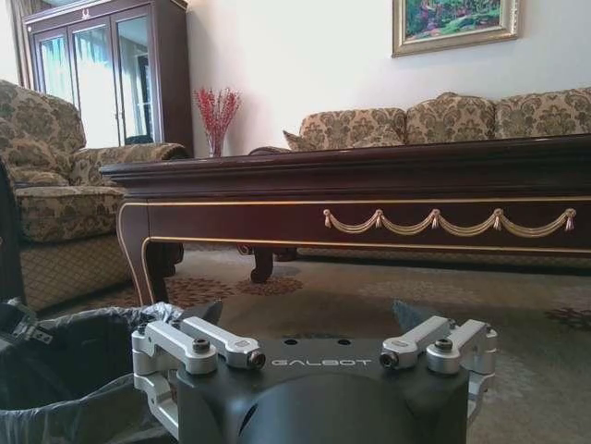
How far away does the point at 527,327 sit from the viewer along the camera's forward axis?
1072 millimetres

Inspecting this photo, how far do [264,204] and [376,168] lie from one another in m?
0.268

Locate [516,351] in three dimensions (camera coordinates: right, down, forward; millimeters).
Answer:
(585, 328, 927)

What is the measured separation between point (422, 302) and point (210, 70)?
279.2cm

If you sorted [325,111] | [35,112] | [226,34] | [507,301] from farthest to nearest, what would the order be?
[226,34]
[325,111]
[35,112]
[507,301]

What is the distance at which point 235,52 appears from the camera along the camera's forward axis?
3114 millimetres

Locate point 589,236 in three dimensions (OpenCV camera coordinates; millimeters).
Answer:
(518, 21, 621)

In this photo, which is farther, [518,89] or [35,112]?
[518,89]

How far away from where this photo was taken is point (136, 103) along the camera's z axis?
3150 mm

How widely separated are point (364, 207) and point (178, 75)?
2.942m

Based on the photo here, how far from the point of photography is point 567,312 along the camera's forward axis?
1180 mm

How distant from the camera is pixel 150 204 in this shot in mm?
971

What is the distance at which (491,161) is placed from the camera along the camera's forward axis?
64.5 centimetres

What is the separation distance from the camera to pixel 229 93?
10.229 ft

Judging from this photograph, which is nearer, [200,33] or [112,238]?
[112,238]

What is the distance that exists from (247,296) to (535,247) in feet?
3.476

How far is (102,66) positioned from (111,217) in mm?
2488

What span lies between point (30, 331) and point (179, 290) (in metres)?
1.165

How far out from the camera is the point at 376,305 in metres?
1.313

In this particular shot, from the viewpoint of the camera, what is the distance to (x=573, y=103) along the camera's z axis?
2025 millimetres

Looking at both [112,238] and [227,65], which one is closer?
[112,238]

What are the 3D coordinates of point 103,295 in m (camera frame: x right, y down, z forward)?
(-0.782, 0.298, 1.509)

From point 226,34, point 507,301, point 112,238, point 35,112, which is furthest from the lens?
point 226,34
